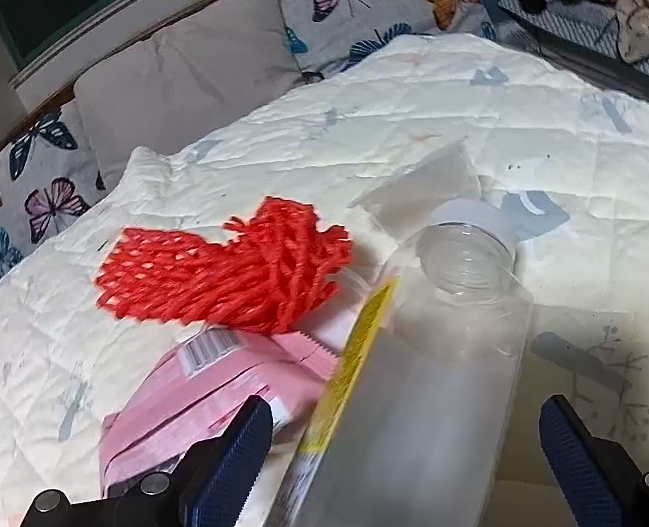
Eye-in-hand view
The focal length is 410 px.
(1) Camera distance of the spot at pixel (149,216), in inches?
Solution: 13.8 in
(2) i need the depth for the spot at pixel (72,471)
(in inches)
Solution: 7.8 in
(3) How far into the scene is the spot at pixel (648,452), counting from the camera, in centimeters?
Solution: 10.2 cm
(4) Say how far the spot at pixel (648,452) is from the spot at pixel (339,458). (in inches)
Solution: 4.4 in
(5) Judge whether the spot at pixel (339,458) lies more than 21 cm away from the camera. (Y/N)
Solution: N
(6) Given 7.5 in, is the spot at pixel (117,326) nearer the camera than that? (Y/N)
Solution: N
